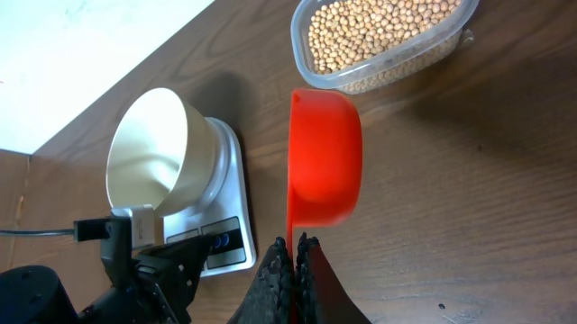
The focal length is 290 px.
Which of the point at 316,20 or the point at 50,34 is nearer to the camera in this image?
the point at 316,20

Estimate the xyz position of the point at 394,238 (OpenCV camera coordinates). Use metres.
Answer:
(0.101, 0.073, 0.272)

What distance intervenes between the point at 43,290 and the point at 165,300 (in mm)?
100

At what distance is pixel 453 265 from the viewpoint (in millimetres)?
242

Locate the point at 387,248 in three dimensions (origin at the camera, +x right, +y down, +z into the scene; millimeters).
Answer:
(95, 83, 274)

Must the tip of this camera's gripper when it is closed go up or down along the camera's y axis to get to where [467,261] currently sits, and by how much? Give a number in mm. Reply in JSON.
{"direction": "down", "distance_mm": 48}

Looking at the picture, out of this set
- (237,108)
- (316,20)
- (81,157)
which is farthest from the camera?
(81,157)

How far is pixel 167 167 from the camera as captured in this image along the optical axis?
1.390 feet

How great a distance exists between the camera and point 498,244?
0.229 meters

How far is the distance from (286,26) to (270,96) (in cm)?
10.6

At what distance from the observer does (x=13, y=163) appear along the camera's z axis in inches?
34.23

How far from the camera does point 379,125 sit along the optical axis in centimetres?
30.5

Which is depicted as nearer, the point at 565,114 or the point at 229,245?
the point at 565,114

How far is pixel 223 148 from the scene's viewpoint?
1.239 ft

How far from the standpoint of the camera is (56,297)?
0.201 metres

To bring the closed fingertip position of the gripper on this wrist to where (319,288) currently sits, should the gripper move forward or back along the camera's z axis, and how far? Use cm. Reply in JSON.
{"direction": "back", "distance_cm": 2.7}

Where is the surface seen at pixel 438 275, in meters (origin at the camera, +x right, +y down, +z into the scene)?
(0.130, 0.098, 0.246)

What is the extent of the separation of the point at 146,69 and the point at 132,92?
5.9cm

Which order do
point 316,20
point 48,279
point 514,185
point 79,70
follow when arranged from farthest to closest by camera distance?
1. point 79,70
2. point 316,20
3. point 514,185
4. point 48,279

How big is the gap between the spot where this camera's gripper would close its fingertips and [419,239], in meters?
0.208

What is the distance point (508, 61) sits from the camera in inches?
9.98

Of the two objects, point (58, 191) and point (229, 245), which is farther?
point (58, 191)

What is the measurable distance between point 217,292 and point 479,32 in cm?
40.9

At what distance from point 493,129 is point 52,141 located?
1028 millimetres

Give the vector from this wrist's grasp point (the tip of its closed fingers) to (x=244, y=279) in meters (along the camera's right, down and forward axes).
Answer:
(-0.050, 0.110, 0.260)

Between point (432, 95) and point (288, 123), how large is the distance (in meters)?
0.165

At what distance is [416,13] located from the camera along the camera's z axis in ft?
0.829
